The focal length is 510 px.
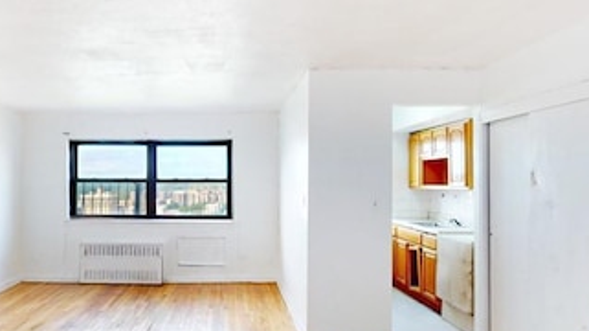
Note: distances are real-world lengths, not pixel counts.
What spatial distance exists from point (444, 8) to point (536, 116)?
4.32 ft

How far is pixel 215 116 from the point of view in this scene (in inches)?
274

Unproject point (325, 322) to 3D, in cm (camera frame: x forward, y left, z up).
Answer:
(430, -24, -132)

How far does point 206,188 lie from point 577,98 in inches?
186

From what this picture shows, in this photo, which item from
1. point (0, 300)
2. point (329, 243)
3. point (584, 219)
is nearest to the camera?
point (584, 219)

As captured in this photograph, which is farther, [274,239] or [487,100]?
[274,239]

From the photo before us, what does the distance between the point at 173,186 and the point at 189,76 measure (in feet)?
9.48

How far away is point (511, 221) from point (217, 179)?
397 cm

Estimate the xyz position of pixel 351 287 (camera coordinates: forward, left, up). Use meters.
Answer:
(4.33, -0.45, -1.03)

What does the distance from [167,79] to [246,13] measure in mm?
1902

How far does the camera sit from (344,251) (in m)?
4.34

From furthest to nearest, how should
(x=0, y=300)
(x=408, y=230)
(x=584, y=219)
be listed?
(x=408, y=230) → (x=0, y=300) → (x=584, y=219)

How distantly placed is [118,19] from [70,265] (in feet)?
15.9

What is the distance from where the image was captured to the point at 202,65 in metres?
4.00

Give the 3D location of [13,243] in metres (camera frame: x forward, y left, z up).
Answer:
(6.29, 3.77, -1.04)

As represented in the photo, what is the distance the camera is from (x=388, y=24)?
3218 mm

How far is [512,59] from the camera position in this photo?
4.07 meters

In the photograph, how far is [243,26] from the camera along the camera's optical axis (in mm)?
3071

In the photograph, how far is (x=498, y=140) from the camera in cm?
435

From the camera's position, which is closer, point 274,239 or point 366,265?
point 366,265

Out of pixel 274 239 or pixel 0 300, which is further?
pixel 274 239

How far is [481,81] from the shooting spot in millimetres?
4561

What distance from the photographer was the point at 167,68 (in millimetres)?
4073
